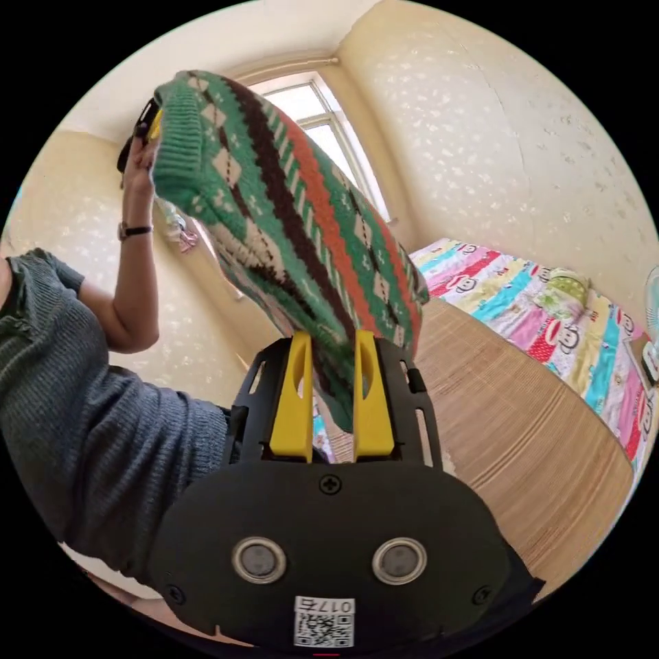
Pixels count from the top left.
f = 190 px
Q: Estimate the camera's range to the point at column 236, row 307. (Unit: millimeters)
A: around 2071 mm
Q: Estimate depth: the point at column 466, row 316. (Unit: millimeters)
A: around 844 mm
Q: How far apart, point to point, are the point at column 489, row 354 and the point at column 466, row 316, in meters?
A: around 0.277 m
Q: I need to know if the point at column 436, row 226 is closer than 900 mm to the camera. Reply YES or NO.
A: NO
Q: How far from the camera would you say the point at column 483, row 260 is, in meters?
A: around 1.090 m
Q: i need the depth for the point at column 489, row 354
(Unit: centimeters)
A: around 63.6 cm
